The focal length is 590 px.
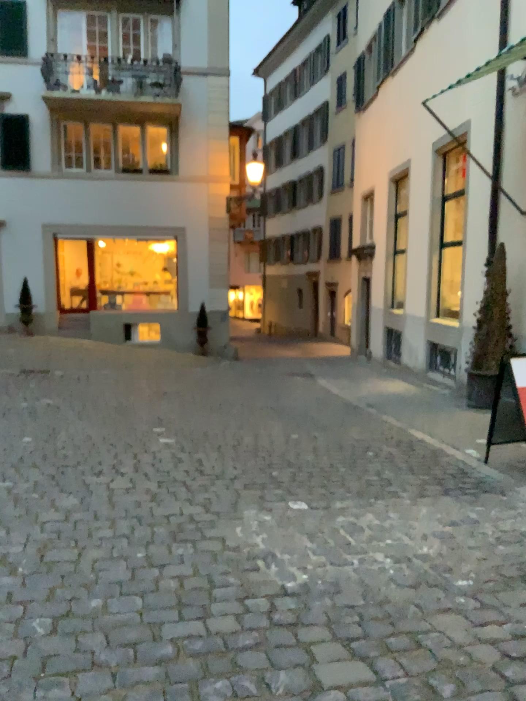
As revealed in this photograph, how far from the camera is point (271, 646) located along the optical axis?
7.40 feet

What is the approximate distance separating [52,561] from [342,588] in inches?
55.0

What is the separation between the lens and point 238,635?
231 cm

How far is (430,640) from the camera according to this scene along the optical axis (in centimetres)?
237

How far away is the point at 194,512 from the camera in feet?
11.8

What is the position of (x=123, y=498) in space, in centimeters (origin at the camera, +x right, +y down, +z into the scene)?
(-89, 100, 378)

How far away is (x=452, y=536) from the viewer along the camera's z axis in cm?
355

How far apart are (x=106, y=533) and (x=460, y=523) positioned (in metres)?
2.19

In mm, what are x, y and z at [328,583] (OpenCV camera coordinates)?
(318, 1143, 2805)

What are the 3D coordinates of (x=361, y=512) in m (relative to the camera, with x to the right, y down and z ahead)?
(0.65, 1.10, 3.83)

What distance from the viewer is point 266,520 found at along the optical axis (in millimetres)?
3545

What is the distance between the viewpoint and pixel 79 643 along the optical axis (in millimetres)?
2205

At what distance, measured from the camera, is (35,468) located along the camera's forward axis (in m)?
4.30

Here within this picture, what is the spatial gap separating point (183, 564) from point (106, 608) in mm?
510

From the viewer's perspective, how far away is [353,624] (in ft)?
8.05
